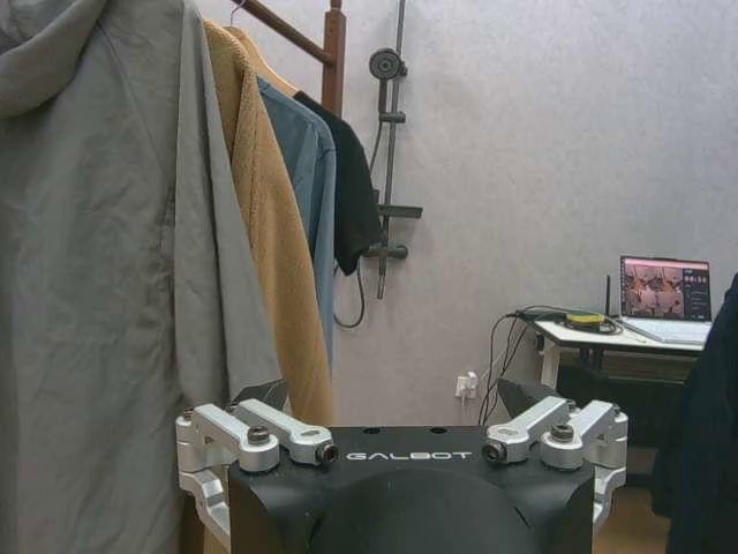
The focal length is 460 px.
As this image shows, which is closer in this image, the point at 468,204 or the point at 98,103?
the point at 98,103

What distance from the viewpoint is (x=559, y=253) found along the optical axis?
1.82 meters

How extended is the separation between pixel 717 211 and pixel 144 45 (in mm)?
2085

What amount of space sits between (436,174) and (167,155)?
4.951 ft

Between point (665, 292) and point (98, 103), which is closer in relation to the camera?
point (98, 103)

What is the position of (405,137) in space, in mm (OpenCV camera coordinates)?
(138, -575, 1791)

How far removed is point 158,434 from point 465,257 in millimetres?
1549

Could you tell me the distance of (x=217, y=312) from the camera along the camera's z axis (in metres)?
0.39

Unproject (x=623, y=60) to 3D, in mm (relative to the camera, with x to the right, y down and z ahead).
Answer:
(968, -852, 1718)

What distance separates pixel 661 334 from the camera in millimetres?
1433

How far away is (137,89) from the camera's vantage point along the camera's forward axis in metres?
0.39

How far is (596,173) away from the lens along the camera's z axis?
1.77 metres

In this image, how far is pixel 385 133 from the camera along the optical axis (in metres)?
1.78

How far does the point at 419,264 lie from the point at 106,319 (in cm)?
151.1

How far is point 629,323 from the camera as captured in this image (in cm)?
154.7

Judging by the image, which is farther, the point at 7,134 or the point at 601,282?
the point at 601,282

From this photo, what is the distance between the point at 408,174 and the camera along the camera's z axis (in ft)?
5.93

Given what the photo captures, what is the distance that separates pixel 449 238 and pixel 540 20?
895 millimetres

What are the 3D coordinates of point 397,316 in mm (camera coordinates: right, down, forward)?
(111, 138, 1875)

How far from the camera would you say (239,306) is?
0.38m

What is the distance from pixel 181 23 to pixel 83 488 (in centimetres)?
41.6
